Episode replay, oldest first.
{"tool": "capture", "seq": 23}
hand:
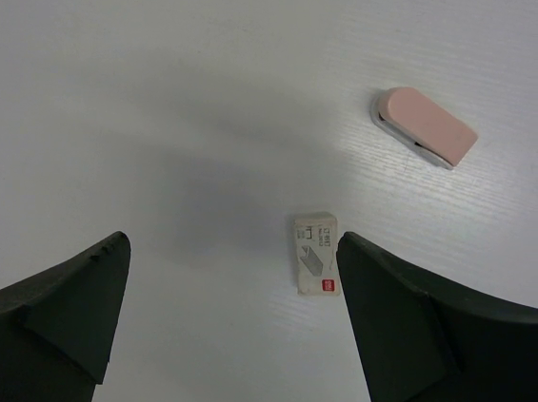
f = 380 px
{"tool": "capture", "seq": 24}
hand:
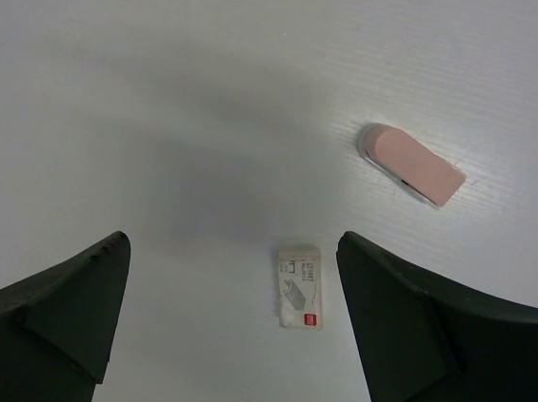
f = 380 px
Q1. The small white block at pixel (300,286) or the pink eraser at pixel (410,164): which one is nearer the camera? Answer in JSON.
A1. {"result": "pink eraser"}

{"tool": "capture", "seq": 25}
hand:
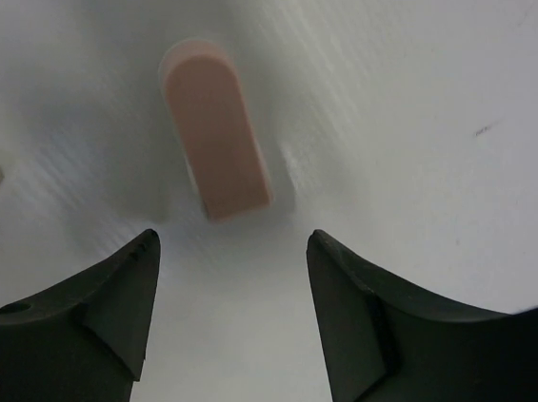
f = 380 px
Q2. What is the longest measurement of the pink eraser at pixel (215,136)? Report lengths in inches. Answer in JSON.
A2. {"result_in": 2.5}

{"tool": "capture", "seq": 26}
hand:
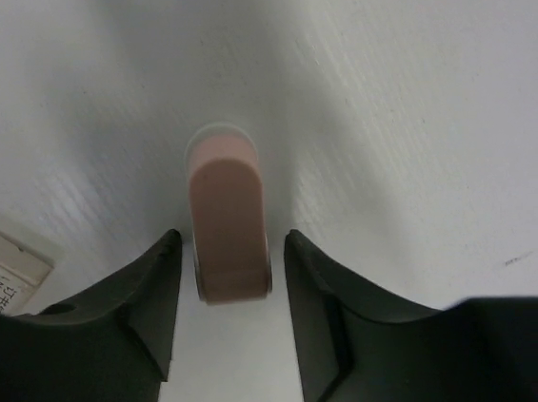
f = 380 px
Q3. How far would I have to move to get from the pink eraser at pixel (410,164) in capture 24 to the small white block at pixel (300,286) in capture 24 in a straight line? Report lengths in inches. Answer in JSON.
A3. {"result_in": 4.2}

